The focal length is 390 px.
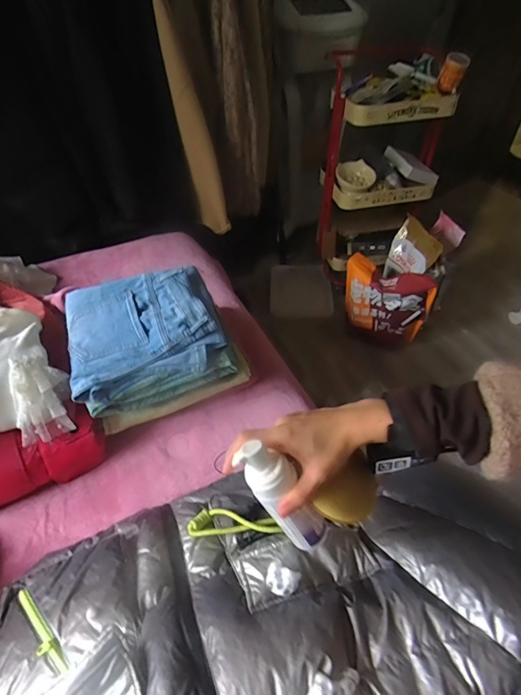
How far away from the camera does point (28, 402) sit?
609 millimetres

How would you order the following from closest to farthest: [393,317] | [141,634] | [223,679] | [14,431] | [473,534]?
[223,679] → [141,634] → [473,534] → [14,431] → [393,317]

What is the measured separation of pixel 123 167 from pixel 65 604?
3.681 feet

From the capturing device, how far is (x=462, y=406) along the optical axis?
0.359 meters

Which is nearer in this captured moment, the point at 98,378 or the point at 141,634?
the point at 141,634

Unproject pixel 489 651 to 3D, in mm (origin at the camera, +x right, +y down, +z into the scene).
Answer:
(230, 305, 390)

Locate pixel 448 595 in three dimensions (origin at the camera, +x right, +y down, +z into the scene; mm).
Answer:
(212, 279, 438)

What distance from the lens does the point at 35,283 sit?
1017mm

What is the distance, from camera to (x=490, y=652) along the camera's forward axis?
389 mm

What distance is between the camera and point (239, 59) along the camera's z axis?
1121 mm

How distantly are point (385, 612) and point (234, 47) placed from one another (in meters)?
1.345

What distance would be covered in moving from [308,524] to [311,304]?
131.5 cm

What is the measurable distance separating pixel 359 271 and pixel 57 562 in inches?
47.60

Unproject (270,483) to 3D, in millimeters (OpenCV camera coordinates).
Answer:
(10, 131, 375)

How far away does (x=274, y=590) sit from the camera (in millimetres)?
435

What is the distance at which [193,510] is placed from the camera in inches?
23.51

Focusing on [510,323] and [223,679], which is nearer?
[223,679]

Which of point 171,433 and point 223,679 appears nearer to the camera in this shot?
point 223,679

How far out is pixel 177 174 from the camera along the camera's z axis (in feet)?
4.057

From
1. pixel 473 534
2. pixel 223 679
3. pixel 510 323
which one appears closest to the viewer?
pixel 223 679

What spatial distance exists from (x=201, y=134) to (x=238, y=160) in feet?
0.562

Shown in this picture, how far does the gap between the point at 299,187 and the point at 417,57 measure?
2.595ft

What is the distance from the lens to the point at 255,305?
165.8cm
